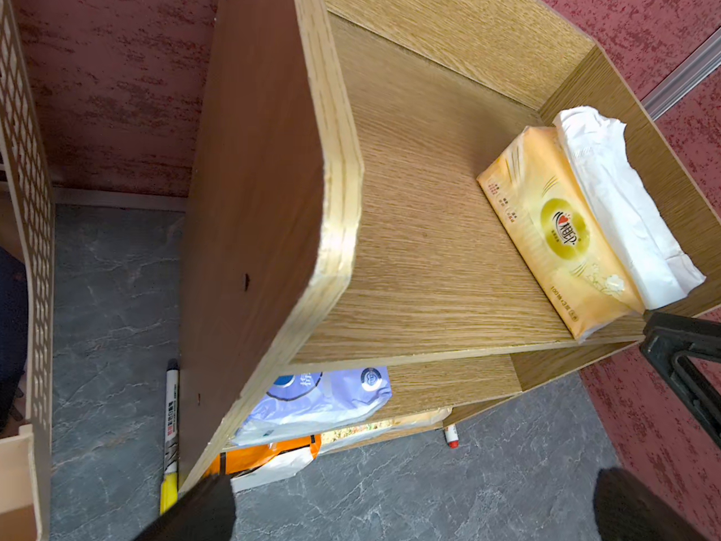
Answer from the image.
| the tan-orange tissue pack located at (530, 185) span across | 5cm |
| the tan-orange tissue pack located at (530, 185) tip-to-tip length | 13cm |
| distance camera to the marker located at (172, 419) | 37cm |
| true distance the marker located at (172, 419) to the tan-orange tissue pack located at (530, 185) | 39cm |
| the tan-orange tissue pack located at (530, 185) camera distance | 25cm |
